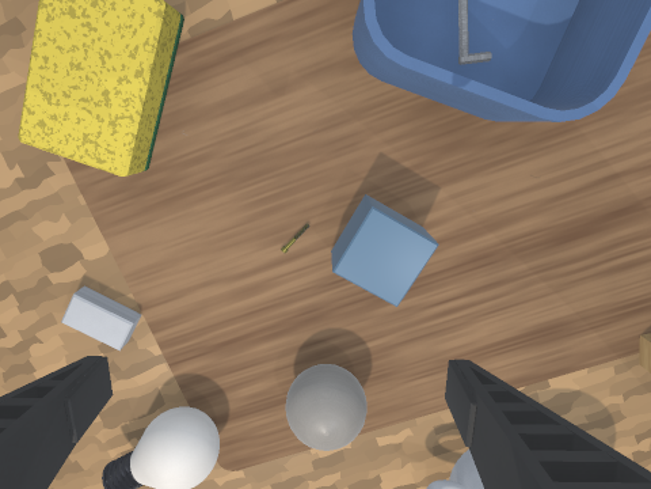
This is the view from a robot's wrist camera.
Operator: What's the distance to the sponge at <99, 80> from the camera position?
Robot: That's 0.239 m.
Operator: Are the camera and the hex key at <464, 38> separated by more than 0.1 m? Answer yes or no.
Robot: Yes
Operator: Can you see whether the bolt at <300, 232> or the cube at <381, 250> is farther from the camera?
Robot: The bolt is more distant.
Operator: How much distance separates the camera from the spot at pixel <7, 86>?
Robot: Maybe 0.274 m.
